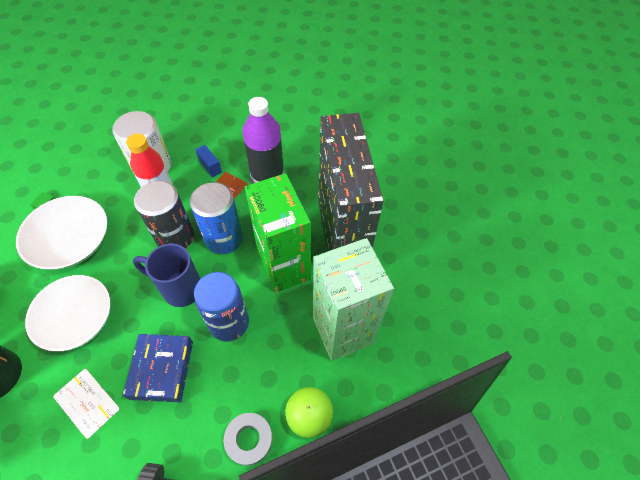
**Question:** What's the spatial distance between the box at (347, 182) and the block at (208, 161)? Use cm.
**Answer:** I get 35.9cm.

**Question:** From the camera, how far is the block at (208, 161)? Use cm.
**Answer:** Around 84.1cm.

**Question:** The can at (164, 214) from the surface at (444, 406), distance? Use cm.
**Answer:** Straight line: 47.2cm.

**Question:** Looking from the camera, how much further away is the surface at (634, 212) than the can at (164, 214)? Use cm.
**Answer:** Looks like 15.9cm.

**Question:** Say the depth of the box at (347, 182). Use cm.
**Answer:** 58.7cm.

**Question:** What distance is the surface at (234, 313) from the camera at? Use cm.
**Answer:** The depth is 62.1cm.

